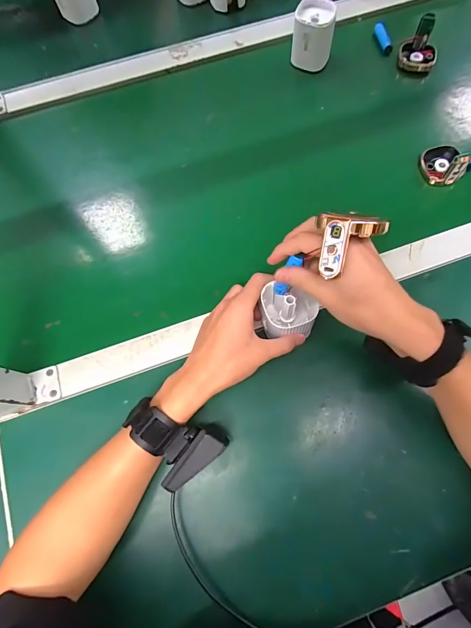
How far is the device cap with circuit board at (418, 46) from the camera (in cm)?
50.7
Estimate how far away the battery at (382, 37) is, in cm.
53.3
